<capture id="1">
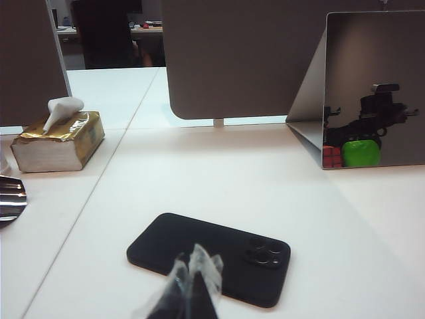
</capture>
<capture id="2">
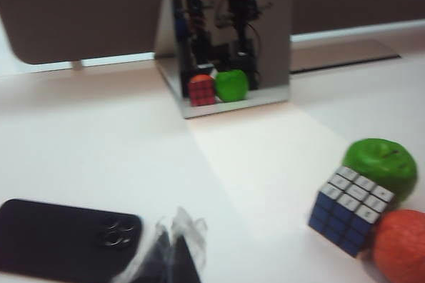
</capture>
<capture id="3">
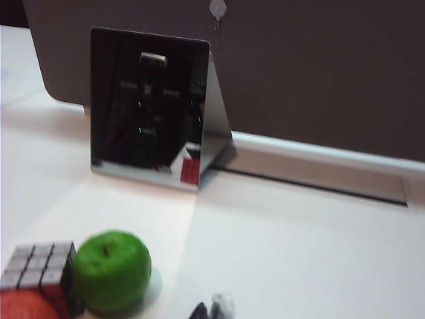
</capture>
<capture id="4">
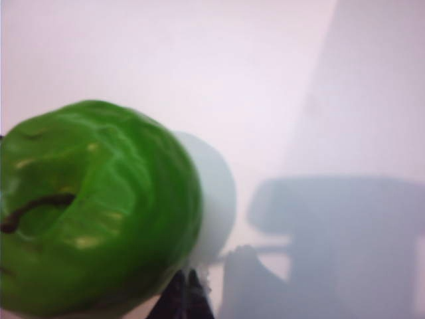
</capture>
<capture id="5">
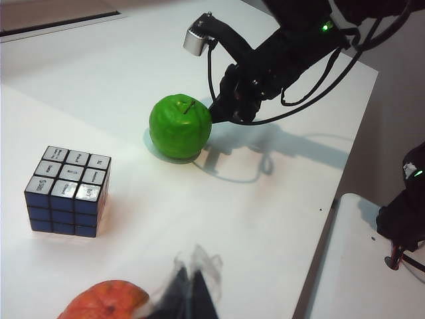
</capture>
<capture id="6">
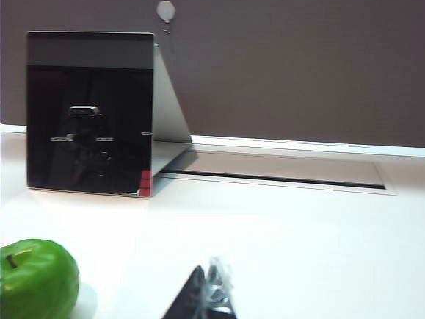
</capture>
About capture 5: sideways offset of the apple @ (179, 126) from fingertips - 39 mm left
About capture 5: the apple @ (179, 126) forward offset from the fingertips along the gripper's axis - 266 mm
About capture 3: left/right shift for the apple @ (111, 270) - 122 mm left
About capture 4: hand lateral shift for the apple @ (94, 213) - 26 mm left
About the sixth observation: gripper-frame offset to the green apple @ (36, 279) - 144 mm left, 135 mm down, 93 mm forward
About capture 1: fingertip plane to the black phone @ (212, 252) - 163 mm
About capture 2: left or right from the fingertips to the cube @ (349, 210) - right
